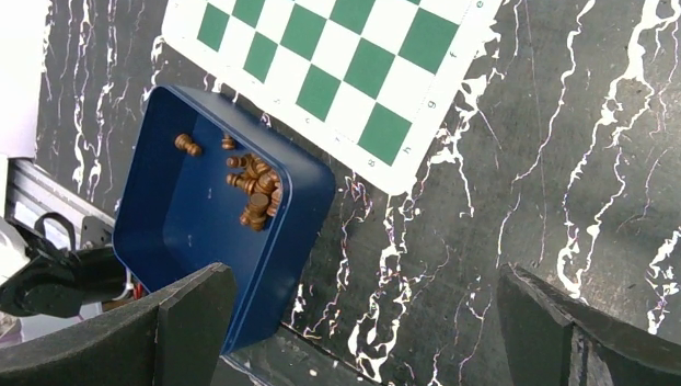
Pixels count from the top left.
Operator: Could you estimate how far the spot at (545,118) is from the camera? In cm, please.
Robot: 29.4 cm.
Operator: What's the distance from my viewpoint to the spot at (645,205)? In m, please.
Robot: Estimated at 0.261 m.
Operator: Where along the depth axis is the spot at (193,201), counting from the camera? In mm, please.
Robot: Looks like 504 mm.
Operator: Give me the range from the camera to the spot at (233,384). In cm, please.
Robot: Close to 48.1 cm.
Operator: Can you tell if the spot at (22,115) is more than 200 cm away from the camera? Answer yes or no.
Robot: no
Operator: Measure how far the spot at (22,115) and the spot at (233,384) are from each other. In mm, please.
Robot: My estimate is 515 mm.
